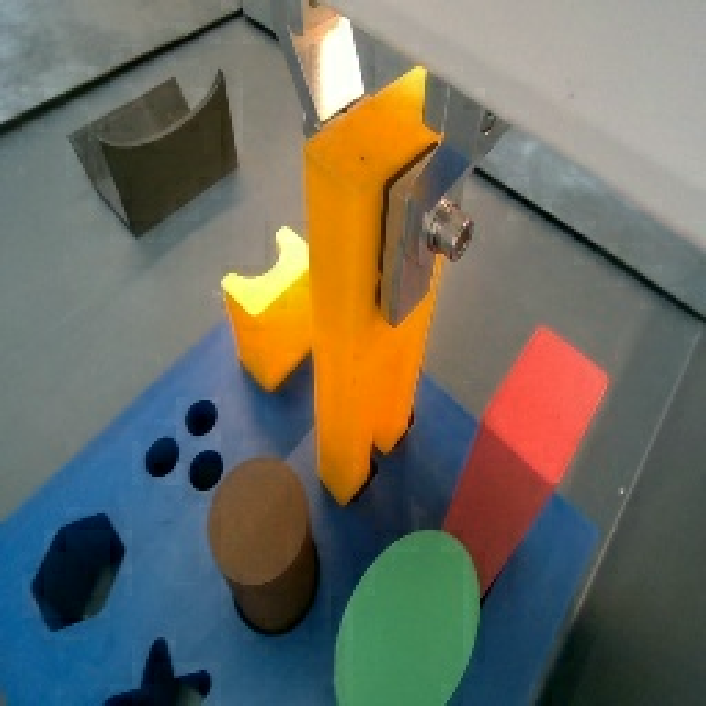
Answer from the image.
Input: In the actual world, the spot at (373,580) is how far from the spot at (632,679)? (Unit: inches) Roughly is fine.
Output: 6 in
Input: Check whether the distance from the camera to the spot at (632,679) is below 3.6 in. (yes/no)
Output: No
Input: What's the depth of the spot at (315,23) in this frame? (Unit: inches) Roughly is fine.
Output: 5 in
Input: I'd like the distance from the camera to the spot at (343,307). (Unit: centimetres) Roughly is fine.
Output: 14 cm
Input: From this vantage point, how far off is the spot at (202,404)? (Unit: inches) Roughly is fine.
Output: 10 in
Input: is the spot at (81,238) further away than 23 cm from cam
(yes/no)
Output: Yes
